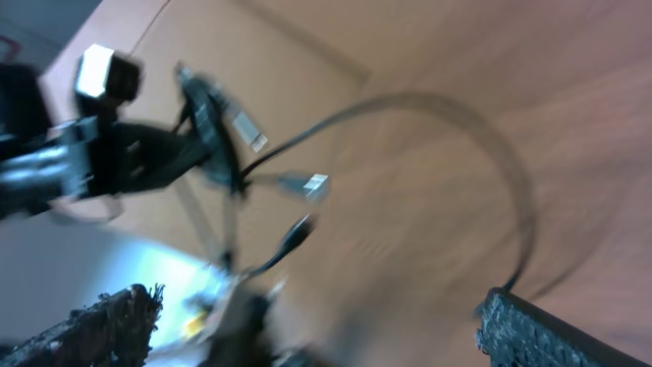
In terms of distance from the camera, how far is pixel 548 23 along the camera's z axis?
349 mm

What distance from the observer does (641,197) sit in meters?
0.198

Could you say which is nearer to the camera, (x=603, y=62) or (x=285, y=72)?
(x=603, y=62)

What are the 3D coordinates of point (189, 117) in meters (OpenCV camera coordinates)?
(-0.116, -0.056, 0.288)

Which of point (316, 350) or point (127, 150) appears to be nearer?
point (127, 150)

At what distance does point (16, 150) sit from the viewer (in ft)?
0.971

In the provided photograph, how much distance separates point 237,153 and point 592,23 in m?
0.335

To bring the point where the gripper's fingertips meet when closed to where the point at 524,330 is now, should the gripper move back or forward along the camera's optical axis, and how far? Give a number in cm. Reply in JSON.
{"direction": "back", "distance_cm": 1.8}

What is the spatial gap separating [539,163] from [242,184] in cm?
25.6

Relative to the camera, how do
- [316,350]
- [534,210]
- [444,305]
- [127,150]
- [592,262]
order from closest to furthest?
[592,262] → [534,210] → [127,150] → [444,305] → [316,350]

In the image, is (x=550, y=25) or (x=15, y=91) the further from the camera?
(x=550, y=25)

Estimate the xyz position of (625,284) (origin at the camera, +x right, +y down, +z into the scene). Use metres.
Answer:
(0.172, 0.059, 0.187)

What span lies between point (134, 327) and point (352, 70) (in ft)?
3.606

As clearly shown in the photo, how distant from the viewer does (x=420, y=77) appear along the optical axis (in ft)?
2.078

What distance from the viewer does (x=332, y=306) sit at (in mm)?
546

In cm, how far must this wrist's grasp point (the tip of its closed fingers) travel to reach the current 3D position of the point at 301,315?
62.6

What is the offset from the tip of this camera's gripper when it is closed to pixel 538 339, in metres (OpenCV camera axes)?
(0.047, 0.000, -0.023)

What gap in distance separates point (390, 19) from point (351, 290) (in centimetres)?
65.2

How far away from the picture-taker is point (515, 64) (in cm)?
37.0

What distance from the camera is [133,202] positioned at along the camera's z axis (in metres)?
0.975

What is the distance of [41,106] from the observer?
30.7cm

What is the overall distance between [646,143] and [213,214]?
3.198ft

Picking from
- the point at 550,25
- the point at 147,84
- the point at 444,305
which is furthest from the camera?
the point at 147,84

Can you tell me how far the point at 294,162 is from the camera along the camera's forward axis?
1049 mm

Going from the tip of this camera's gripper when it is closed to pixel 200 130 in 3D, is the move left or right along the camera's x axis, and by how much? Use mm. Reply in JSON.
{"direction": "left", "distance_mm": 106}

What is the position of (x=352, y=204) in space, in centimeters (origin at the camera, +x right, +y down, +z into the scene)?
(6.1, 4.6, 67.3)

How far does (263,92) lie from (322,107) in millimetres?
196
